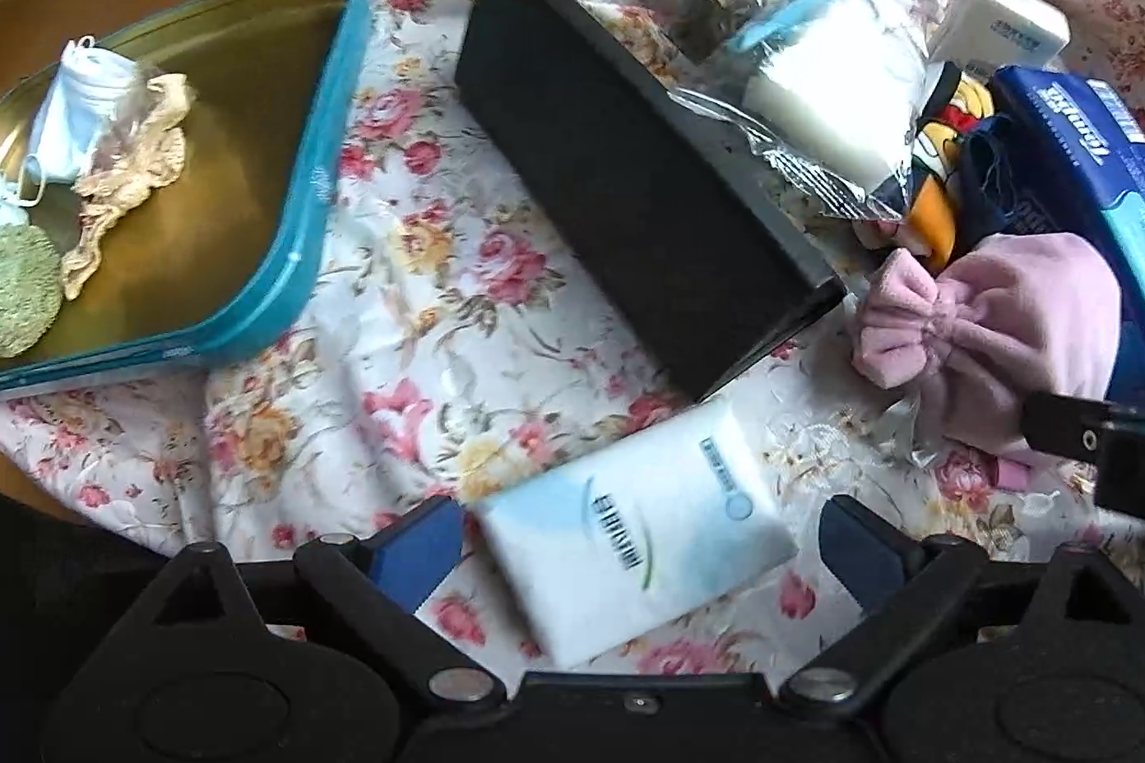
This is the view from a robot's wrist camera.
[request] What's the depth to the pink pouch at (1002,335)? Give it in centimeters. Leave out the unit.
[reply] 17.2
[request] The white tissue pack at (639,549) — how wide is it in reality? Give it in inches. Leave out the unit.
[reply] 2.0
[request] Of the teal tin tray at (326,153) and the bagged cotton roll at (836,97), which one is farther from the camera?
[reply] teal tin tray
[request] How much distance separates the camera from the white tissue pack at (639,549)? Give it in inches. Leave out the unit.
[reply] 6.2
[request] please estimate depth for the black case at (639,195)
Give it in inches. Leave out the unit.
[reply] 7.0
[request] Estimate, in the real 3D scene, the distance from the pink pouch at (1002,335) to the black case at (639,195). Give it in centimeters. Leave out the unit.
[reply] 12.3
